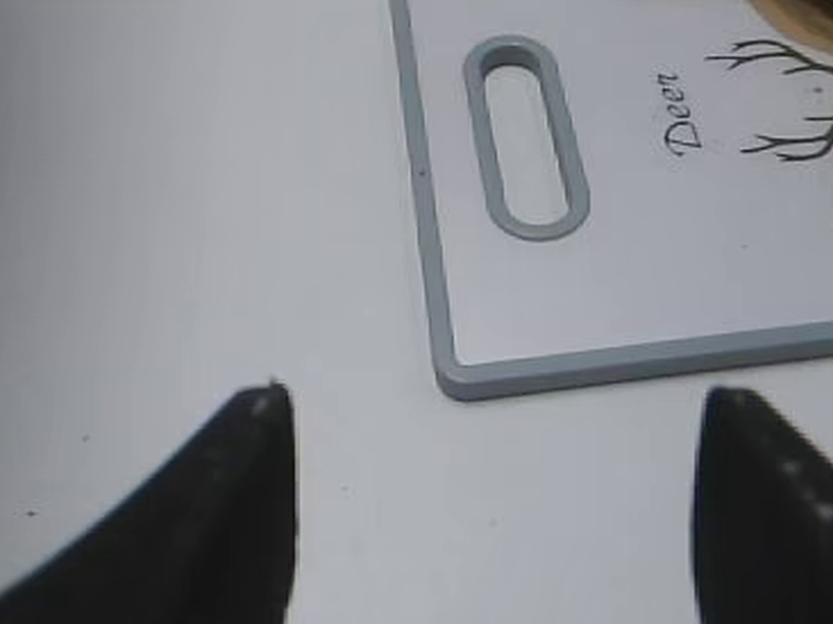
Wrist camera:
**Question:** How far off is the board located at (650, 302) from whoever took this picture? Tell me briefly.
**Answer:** About 40.1 centimetres.

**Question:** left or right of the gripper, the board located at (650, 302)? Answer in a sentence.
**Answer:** It's right for the board located at (650, 302).

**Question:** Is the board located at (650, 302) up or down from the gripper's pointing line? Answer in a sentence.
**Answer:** Shift down.

